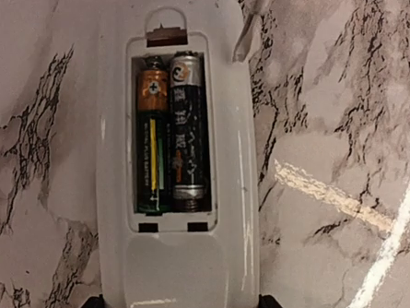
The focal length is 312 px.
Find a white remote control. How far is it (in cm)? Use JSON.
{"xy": [181, 283], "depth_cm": 8.1}
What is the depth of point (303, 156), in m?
0.111
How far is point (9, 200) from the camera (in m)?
0.141
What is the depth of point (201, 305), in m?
0.080
